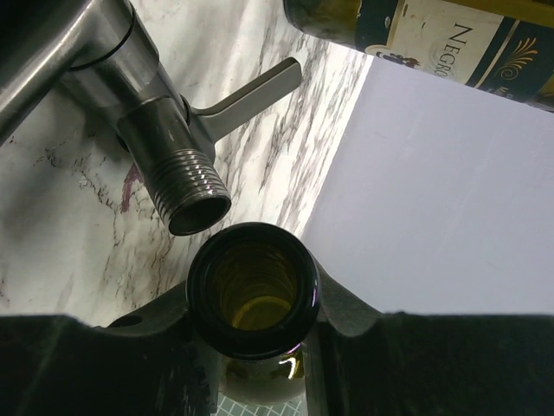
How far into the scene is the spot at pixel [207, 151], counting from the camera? 13.9 centimeters
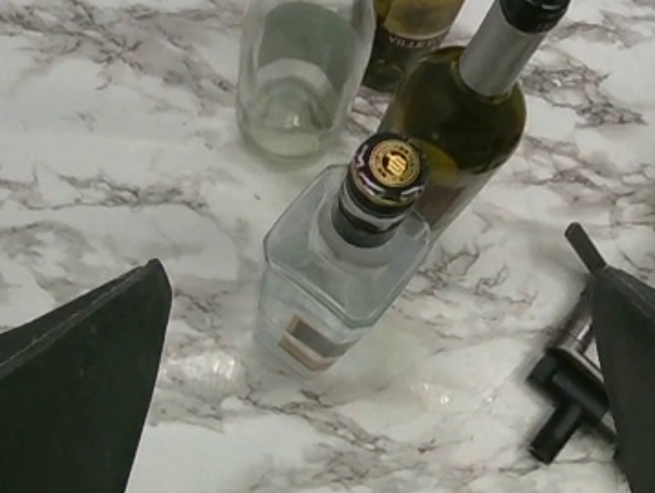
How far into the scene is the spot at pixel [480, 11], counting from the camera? 63.0 centimeters
